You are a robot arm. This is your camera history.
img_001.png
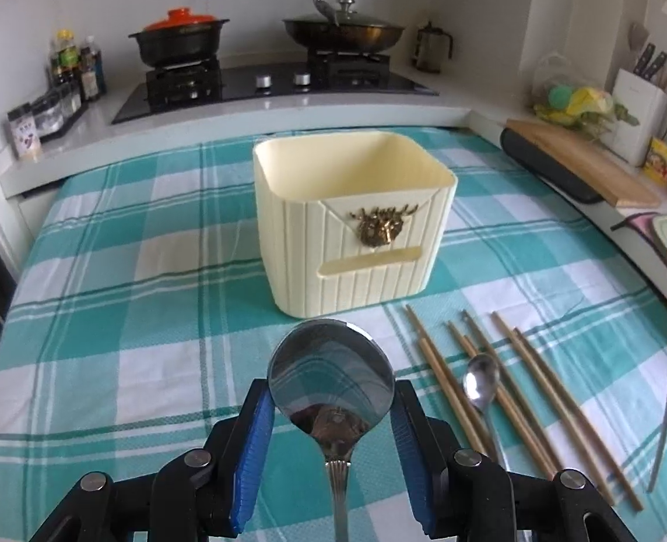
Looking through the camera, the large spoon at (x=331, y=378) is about 4.2 inches away.
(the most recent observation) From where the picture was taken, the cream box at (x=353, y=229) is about 10.8 inches away.
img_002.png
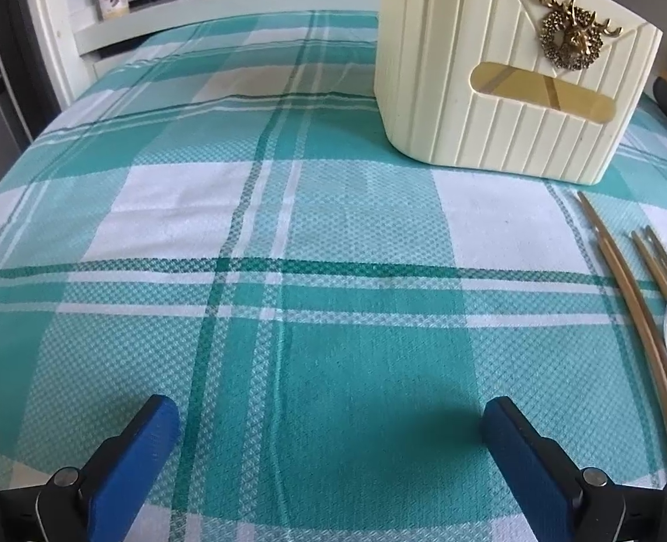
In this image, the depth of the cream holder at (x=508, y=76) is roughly 5.8 inches.
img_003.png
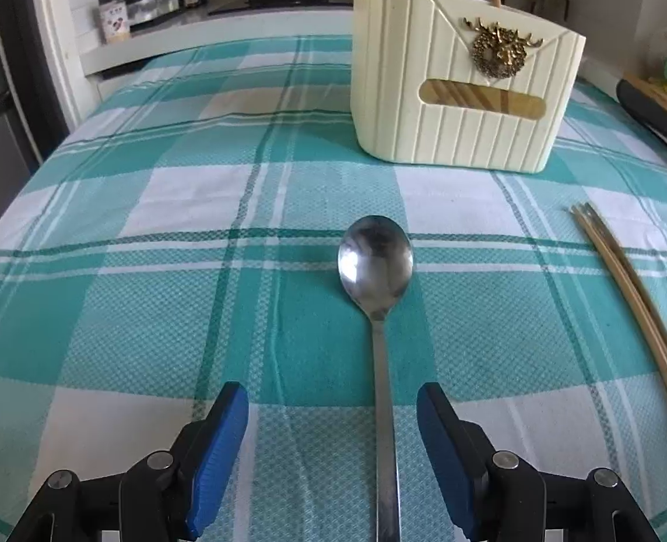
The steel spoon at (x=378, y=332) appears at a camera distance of 6.0 inches.
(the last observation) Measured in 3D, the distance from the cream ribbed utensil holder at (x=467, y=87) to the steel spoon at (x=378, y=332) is 6.7 inches.
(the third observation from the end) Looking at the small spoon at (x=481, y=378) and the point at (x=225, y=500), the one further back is the small spoon at (x=481, y=378).
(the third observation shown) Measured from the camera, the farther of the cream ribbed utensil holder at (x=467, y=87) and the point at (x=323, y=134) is the point at (x=323, y=134).
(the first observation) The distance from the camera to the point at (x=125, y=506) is 2.3 inches.
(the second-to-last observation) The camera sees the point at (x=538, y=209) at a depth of 6.9 inches.
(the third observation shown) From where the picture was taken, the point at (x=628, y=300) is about 6.5 inches away.
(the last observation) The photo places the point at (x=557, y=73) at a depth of 7.3 inches.
